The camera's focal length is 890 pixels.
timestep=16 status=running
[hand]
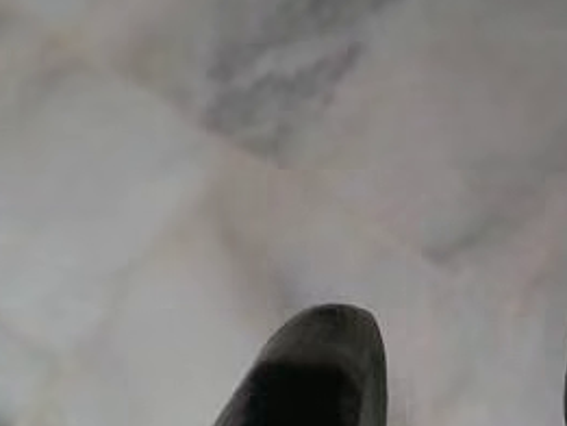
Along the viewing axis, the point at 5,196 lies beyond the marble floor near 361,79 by 114 mm.
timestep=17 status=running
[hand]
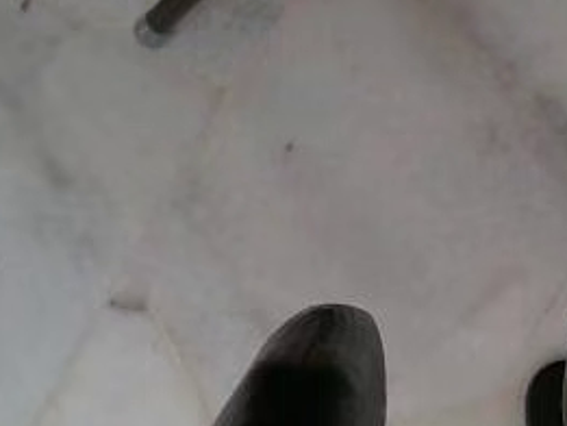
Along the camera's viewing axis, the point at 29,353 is 778 mm out.
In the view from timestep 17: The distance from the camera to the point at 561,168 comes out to 672 mm.
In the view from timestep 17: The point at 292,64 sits 754 mm from the camera.
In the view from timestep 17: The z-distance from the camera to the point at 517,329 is 658 mm.
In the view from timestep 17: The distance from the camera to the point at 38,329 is 779 mm.
